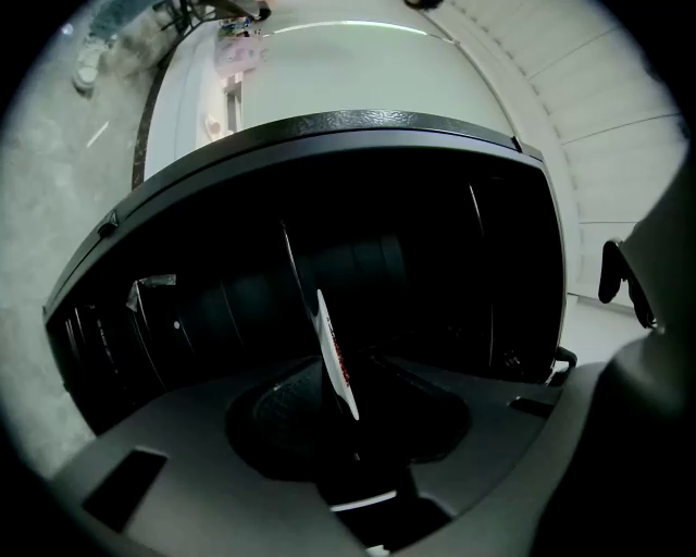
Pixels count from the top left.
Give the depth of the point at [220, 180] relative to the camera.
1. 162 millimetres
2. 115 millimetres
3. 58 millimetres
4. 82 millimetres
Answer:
4
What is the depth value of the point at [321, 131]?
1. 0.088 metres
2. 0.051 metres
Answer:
1
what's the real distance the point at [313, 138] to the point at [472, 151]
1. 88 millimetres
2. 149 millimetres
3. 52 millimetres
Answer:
2
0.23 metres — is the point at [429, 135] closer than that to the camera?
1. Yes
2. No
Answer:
1
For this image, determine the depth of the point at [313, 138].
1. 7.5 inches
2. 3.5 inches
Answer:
2
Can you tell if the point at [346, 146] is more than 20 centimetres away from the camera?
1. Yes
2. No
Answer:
2
